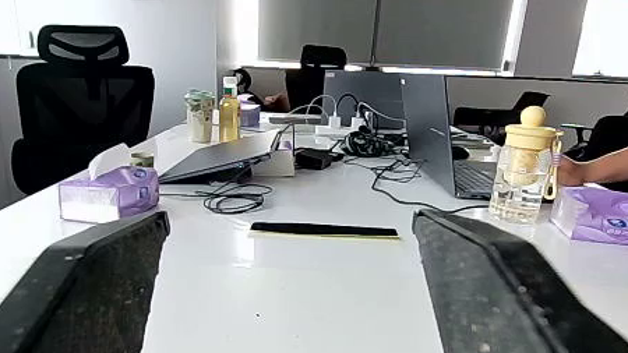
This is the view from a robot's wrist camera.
At full length, the bottle at (526, 166) measures close to 0.181 m.
The camera is separated from the purple tissue box at (592, 215) by 0.619 m.
